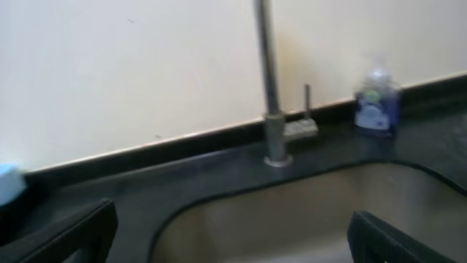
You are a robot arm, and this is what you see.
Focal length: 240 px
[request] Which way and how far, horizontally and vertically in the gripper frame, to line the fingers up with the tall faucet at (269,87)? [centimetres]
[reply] right: 5.5 cm, then down: 4.3 cm
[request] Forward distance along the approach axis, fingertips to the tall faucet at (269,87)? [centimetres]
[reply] 31.4 cm
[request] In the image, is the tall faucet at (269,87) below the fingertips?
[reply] no
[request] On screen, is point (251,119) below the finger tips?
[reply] no
